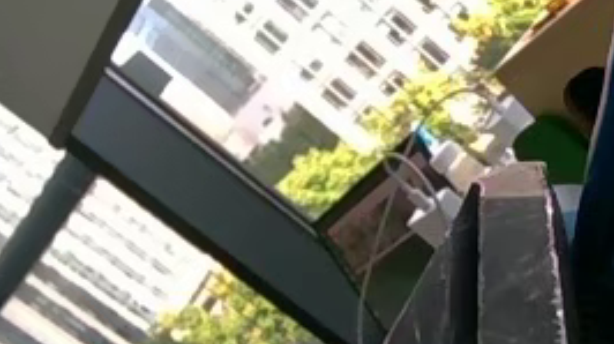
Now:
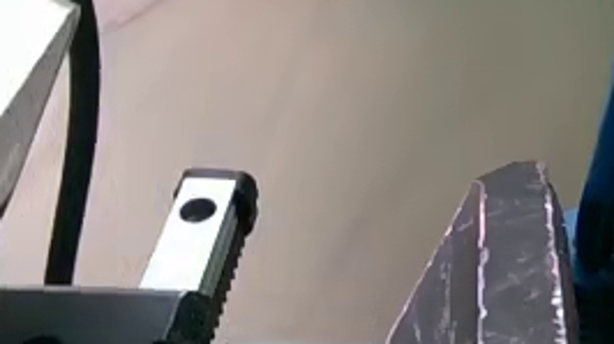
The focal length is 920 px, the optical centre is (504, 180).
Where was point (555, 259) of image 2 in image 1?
on the gripper
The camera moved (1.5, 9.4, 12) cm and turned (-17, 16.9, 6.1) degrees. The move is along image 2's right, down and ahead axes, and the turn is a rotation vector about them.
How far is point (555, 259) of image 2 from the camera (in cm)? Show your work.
In image 1: it moves with the camera, so can't triangulate
Depth ≈ 7.6 cm
